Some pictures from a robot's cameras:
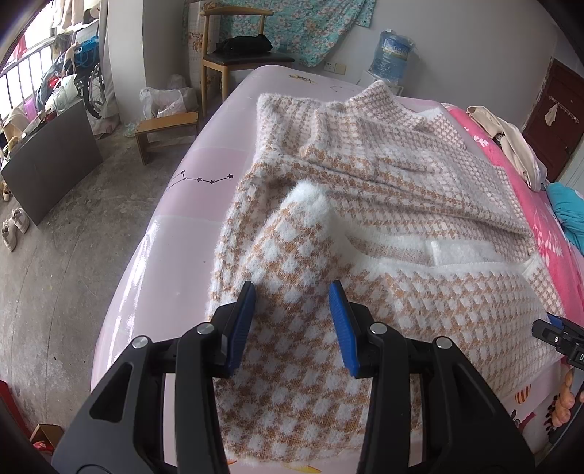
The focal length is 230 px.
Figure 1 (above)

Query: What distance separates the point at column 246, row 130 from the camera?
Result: 253mm
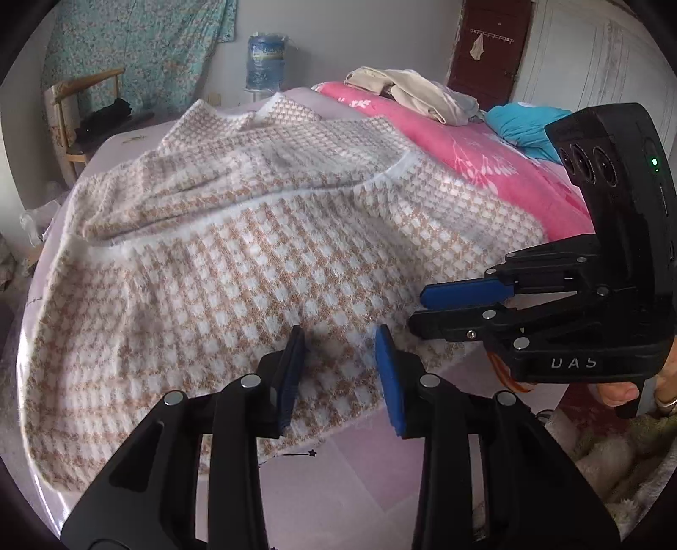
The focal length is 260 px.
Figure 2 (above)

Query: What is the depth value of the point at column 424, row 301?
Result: 161mm
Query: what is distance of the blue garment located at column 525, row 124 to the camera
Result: 546mm
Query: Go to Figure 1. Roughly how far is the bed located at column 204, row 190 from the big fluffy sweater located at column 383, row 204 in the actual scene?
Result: 162mm
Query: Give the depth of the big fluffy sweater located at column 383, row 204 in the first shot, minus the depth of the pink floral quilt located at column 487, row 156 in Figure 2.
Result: -177mm
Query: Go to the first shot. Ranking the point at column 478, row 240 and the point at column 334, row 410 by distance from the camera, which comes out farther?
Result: The point at column 478, row 240
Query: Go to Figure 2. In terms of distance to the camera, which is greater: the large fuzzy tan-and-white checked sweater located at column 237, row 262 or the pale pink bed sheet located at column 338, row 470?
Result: The large fuzzy tan-and-white checked sweater
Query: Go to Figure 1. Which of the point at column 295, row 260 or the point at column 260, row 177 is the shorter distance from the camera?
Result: The point at column 295, row 260
